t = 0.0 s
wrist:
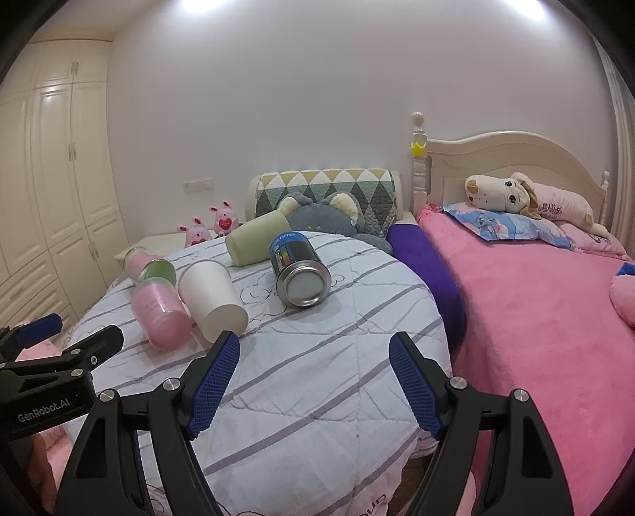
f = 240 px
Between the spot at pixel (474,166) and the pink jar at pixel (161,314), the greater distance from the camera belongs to the spot at pixel (474,166).
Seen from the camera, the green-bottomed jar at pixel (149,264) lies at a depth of 12 inches.
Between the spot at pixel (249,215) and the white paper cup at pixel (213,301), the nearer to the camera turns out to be the white paper cup at pixel (213,301).
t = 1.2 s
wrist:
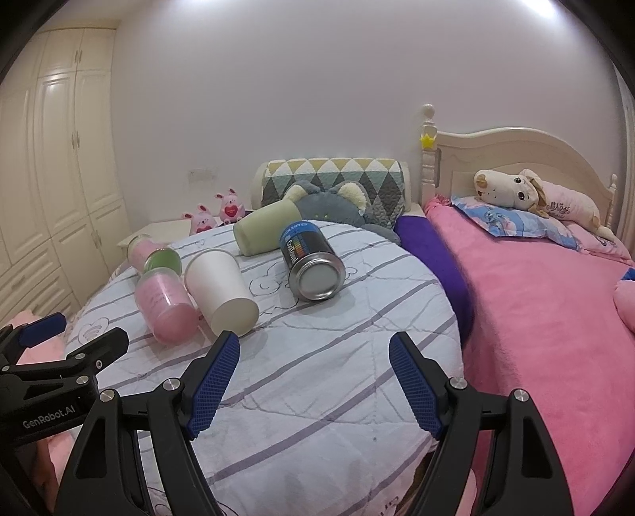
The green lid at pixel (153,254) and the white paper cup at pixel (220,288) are 6 inches apart.
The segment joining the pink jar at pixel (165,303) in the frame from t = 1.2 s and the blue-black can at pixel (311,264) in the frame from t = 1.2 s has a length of 6 inches.
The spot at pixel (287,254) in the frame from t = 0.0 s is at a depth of 12 inches.
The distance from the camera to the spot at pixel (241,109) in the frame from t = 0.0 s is 43 inches.
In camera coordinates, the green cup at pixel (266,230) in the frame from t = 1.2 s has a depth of 15 inches.
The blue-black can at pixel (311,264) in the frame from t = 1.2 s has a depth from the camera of 10 inches.
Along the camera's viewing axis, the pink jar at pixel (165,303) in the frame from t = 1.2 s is 8 inches out.
